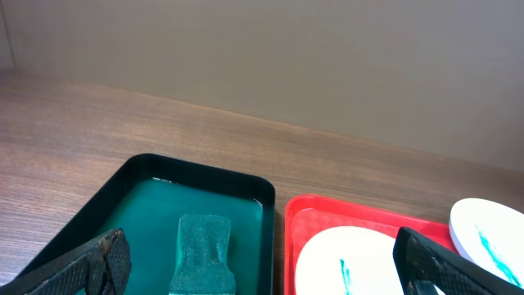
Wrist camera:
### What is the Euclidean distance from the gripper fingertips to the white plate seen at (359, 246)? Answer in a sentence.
Distance from the claw tips to the white plate seen at (359, 246) is estimated at 10.7 inches.

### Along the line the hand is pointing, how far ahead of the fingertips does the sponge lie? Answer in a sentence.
The along-axis distance from the fingertips to the sponge works out to 3.3 inches.

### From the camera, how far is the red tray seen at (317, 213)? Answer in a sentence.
The red tray is at a depth of 14.7 inches.

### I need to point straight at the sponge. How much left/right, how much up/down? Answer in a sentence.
The lateral and vertical move bringing the gripper in line with the sponge is 2.0 inches to the left and 5.0 inches down.

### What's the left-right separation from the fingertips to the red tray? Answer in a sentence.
To line the gripper up with the red tray, it needs to move 3.0 inches to the right.

